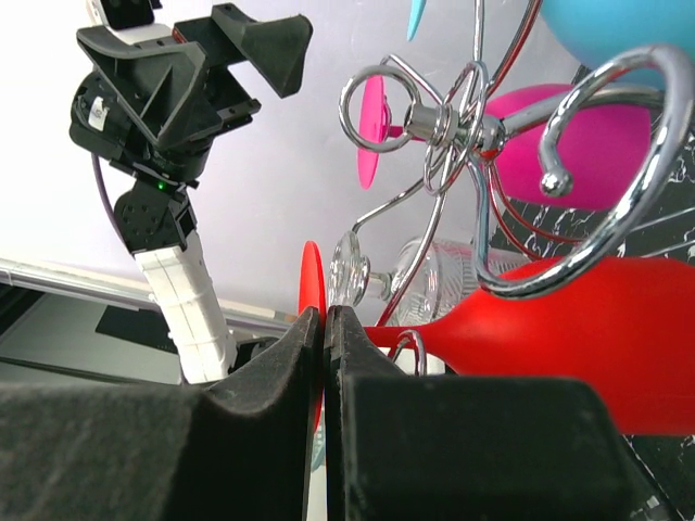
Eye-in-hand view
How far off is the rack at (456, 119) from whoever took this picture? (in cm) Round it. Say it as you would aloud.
seventeen centimetres

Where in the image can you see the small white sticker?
(98, 109)

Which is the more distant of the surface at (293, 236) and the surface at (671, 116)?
the surface at (293, 236)

